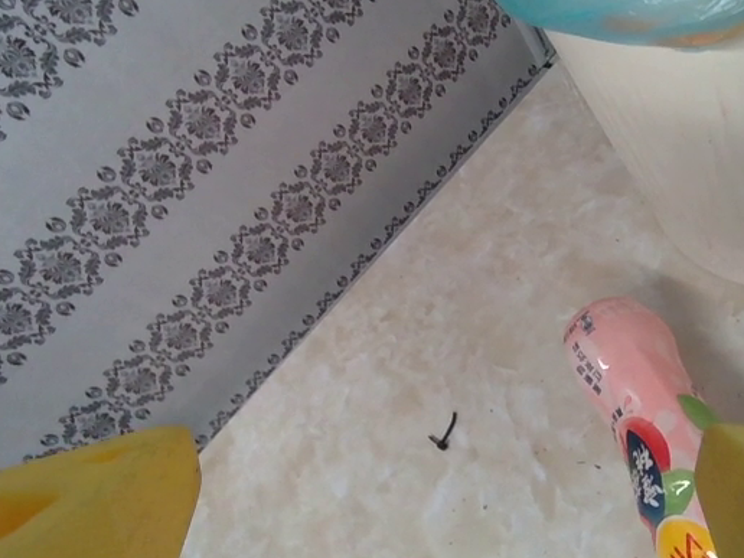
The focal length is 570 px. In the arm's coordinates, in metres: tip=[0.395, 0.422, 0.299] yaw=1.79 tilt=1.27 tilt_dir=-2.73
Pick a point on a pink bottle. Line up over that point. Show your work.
Pink bottle: pixel (632, 414)
Spot straight below the gripper: below the image
Error right in the image ≈ -0.014 m
Error up in the image ≈ 0.106 m
Image right, in the arm's axes = (cos(yaw), sin(yaw)) = (cos(1.79), sin(1.79)) = (-0.217, 0.976)
Image up, in the arm's axes = (-sin(yaw), cos(yaw)) = (-0.976, -0.217)
Move = error right * image right + error up * image up = -0.014 * (-0.217, 0.976) + 0.106 * (-0.976, -0.217) = (-0.100, -0.037) m
Goal = tip + move = (0.395, 0.422) + (-0.100, -0.037) = (0.295, 0.385) m
Distance to move = sqrt((-0.100)^2 + (-0.037)^2) = 0.107 m
Lined up already (within 0.02 m)? 0.107 >= 0.02, so no
